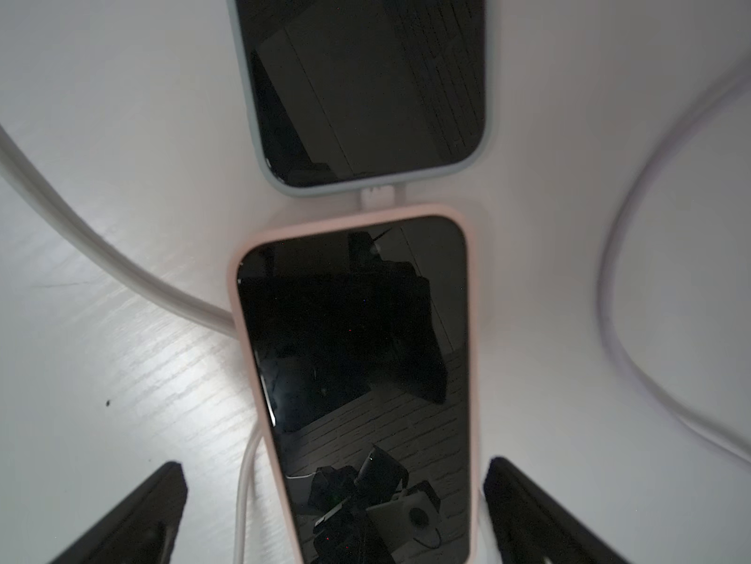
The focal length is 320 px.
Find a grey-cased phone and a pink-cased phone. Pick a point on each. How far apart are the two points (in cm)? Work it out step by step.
Grey-cased phone: at (368, 93), depth ≈ 9.6 cm
Pink-cased phone: at (353, 351), depth ≈ 11.2 cm
Gap across the image ≈ 7.7 cm
Depth gap = 11.2 - 9.6 = 1.6 cm
Distance = sqrt(gap across the image^2 + depth gap^2) = sqrt(7.7^2 + 1.6^2) = 7.9 cm
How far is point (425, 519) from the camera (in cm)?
13.3
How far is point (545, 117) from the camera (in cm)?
11.1
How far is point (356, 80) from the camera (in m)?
0.095
